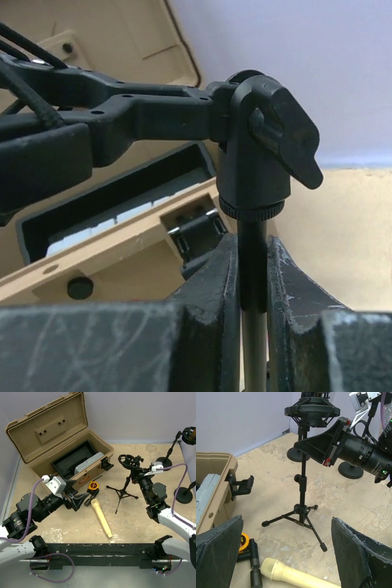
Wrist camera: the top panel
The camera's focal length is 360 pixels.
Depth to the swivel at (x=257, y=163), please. about 10.7 centimetres
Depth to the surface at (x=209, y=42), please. about 54.2 centimetres
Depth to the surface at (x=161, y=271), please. about 38.0 centimetres
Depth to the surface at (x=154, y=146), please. about 52.4 centimetres
